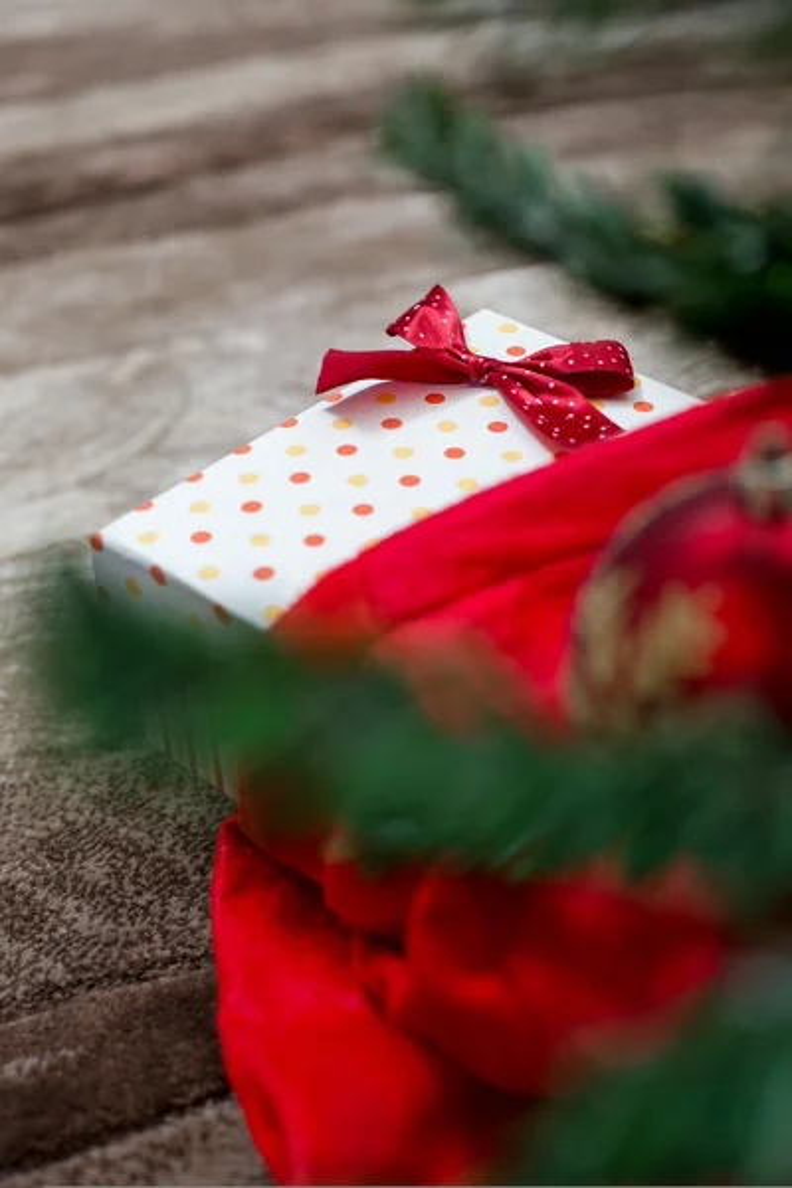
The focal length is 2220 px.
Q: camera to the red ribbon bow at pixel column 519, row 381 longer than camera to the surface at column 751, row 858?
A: yes
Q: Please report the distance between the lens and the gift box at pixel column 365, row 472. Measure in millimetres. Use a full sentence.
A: The gift box at pixel column 365, row 472 sits 656mm from the camera.
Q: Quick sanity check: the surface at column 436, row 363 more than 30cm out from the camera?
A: yes
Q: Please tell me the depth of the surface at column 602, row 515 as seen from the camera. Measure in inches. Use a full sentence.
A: The range from the camera to the surface at column 602, row 515 is 22.5in.
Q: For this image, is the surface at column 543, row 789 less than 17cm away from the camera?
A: no
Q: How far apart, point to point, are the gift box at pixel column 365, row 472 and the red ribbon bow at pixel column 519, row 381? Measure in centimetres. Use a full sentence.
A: As the crow flies, the gift box at pixel column 365, row 472 to the red ribbon bow at pixel column 519, row 381 is 6.3cm.
